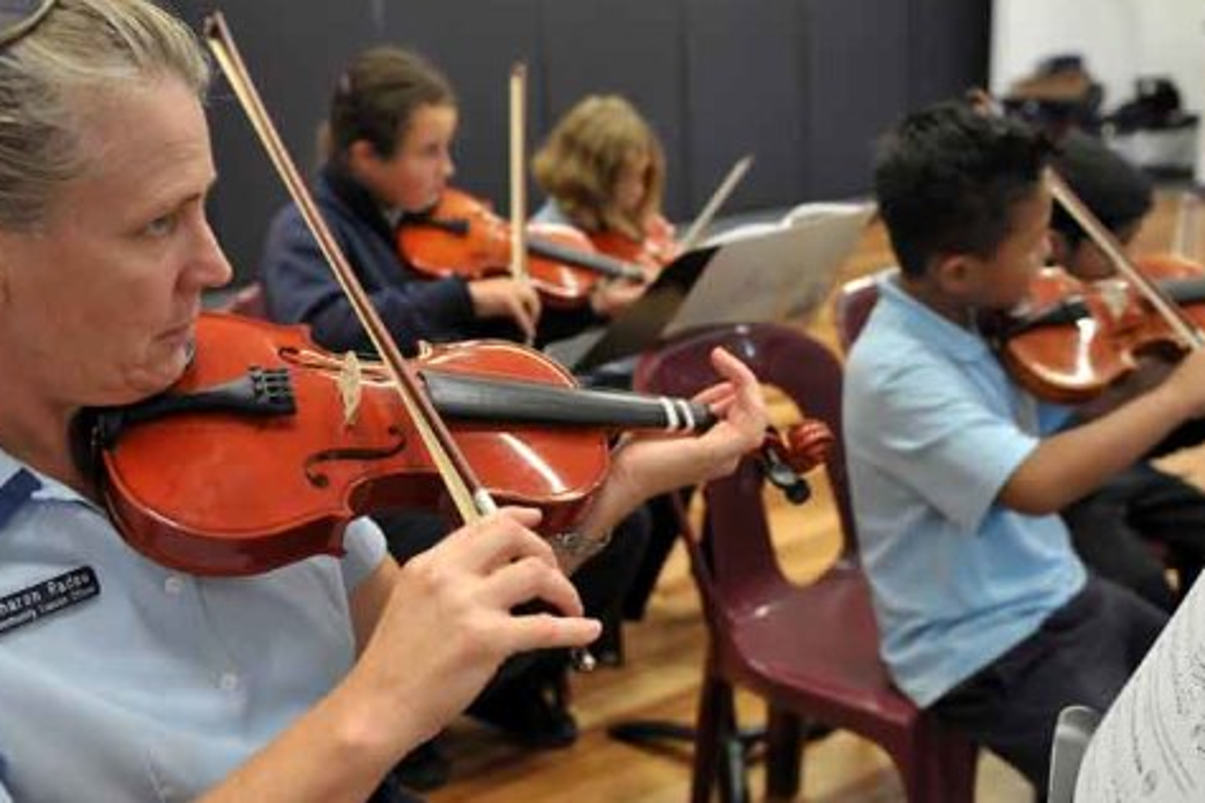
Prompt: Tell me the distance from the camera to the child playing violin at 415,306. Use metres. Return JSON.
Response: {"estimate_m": 2.5}

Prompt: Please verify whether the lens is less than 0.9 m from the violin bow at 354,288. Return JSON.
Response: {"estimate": false}

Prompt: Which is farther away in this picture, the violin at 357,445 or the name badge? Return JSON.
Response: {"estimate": "violin"}

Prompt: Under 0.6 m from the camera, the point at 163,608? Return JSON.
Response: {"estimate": false}

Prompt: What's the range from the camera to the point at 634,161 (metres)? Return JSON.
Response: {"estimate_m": 3.2}

